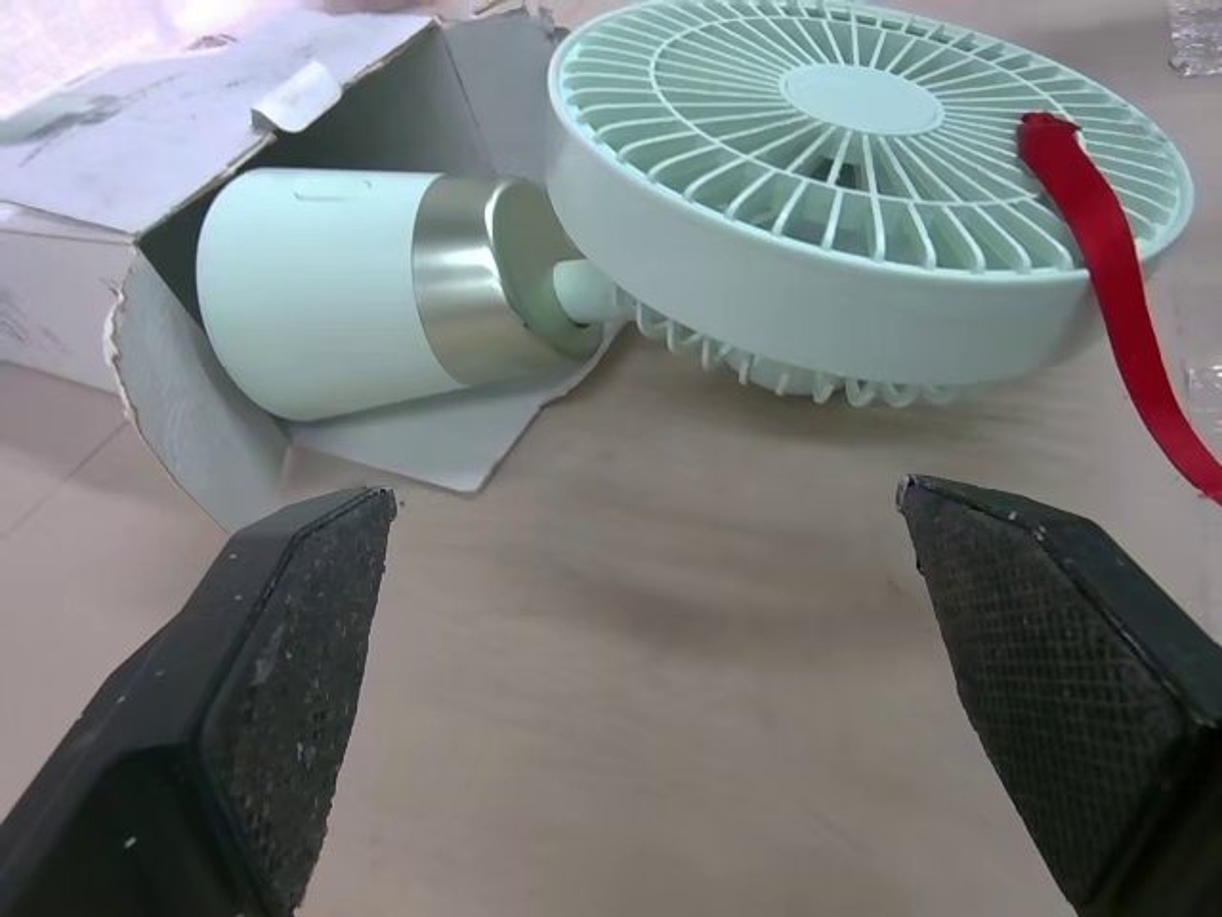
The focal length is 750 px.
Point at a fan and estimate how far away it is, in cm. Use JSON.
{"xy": [795, 176], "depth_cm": 14.4}
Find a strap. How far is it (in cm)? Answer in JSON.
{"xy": [1051, 148], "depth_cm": 15.5}
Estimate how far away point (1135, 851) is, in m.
0.060
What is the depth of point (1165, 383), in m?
0.133
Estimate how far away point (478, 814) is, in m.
0.156
